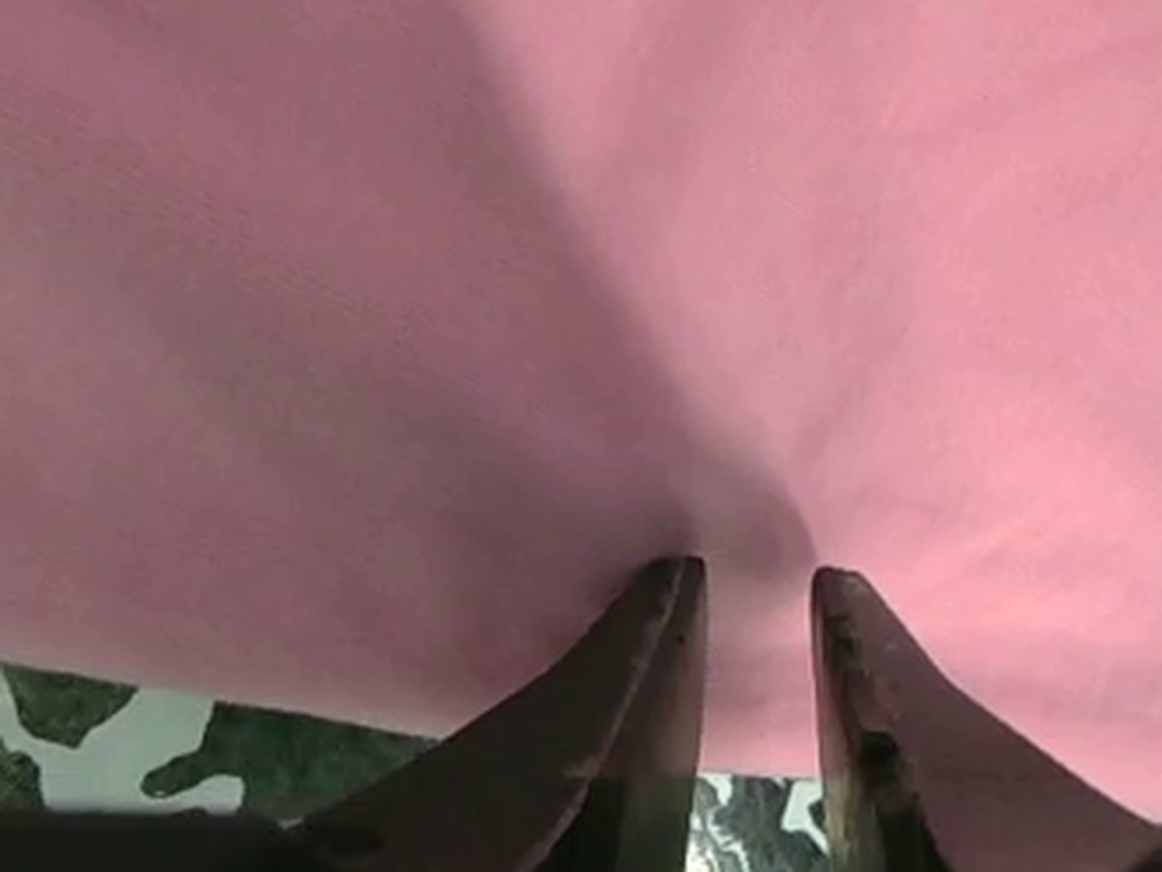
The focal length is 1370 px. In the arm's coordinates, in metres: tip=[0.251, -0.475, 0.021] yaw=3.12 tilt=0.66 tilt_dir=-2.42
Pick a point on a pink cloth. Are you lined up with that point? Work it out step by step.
Pink cloth: at (1153, 117)
Where the gripper would land if it went straight down: (733, 589)
Error right in the image ~ 0.053 m
Error up in the image ~ 0.047 m
Image right, in the arm's axes = (cos(yaw), sin(yaw)) = (cos(3.12), sin(3.12)) = (-1.000, 0.022)
Image up, in the arm's axes = (-sin(yaw), cos(yaw)) = (-0.022, -1.000)
Move = error right * image right + error up * image up = 0.053 * (-1.000, 0.022) + 0.047 * (-0.022, -1.000) = (-0.054, -0.046) m
Target = tip + move = (0.251, -0.475) + (-0.054, -0.046) = (0.197, -0.521) m
Distance to move = sqrt((-0.054)**2 + (-0.046)**2) = 0.071 m
Lined up (within 0.02 m)? 0.071 >= 0.02, so no
